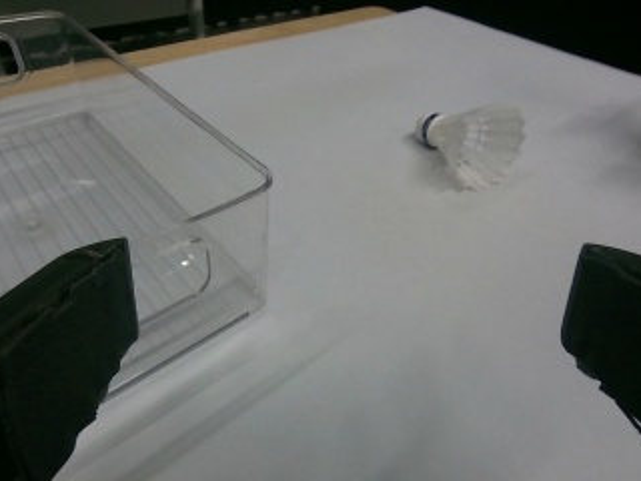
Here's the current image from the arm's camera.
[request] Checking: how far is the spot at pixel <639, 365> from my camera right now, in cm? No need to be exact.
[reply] About 7 cm.
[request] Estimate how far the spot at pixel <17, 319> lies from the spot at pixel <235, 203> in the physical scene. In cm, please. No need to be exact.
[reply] About 10 cm.
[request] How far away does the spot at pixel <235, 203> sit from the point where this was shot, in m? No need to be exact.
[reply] About 0.16 m.
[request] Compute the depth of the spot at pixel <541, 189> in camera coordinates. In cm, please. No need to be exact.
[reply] About 33 cm.
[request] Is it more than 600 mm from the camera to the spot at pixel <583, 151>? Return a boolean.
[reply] False
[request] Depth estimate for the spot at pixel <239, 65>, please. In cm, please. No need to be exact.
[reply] About 45 cm.
